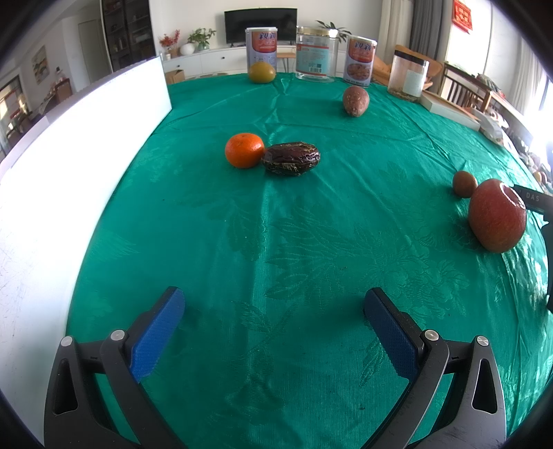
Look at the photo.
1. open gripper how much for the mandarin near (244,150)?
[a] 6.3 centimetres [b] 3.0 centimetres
[b] 3.0 centimetres
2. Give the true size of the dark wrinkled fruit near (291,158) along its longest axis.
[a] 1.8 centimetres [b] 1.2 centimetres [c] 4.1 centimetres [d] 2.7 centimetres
[c] 4.1 centimetres
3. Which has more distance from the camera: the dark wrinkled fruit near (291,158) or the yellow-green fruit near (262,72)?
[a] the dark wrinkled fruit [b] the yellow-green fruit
[b] the yellow-green fruit
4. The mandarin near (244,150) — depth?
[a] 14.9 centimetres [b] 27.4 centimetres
[a] 14.9 centimetres
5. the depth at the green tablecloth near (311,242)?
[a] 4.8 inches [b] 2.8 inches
[a] 4.8 inches
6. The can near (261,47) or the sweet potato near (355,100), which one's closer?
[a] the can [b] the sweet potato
[b] the sweet potato
